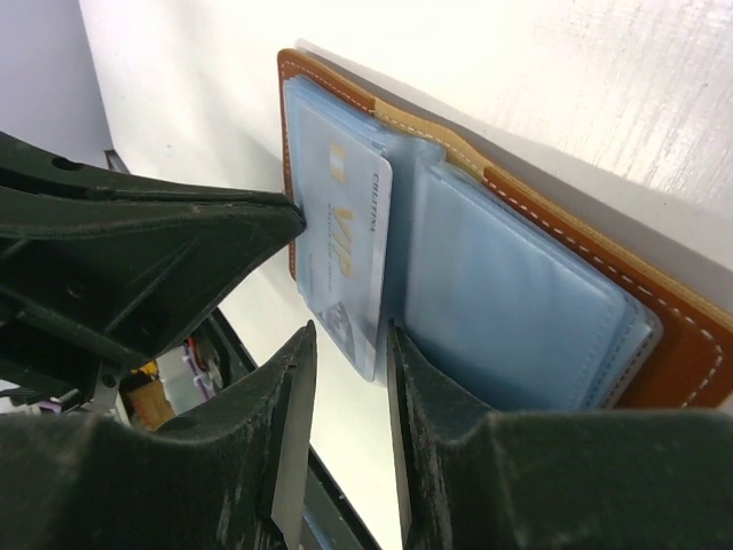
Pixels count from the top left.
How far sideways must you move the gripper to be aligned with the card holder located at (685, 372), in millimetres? right 63
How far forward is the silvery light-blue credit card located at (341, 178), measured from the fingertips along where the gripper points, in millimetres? 27
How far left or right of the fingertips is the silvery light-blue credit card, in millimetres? left 2
